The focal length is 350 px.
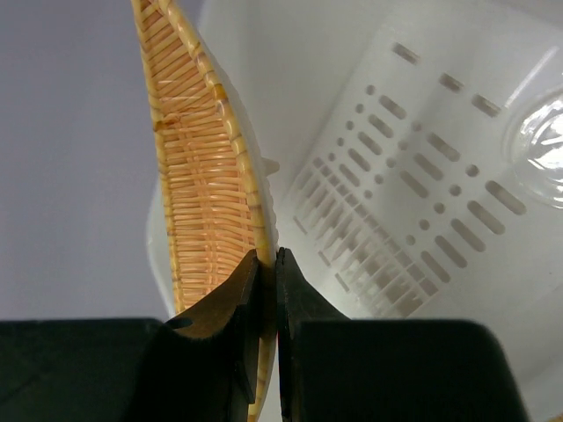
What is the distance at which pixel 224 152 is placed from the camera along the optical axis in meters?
0.176

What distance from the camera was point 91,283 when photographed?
0.476 meters

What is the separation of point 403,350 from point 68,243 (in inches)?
18.46

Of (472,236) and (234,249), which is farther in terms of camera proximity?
(472,236)

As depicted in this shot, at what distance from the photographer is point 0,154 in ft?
1.029

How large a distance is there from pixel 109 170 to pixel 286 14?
0.253 m

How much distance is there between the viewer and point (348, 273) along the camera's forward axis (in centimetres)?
35.3

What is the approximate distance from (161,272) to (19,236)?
17.2 centimetres

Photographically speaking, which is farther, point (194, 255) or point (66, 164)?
point (66, 164)

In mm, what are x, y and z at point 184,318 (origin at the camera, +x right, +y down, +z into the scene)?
(-22, 23, 77)

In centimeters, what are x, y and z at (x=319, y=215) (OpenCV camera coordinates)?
(3.9, 0.2, 37.5)

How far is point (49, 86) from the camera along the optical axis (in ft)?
0.984

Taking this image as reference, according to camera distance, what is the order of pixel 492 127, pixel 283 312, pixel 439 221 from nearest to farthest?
1. pixel 283 312
2. pixel 492 127
3. pixel 439 221

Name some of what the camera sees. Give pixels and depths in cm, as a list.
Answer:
- leaf plate (198, 167): 18.6 cm

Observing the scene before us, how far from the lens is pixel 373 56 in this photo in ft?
0.994

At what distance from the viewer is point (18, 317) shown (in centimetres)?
44.6

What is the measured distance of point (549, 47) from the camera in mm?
214

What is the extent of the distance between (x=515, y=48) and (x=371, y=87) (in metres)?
0.113
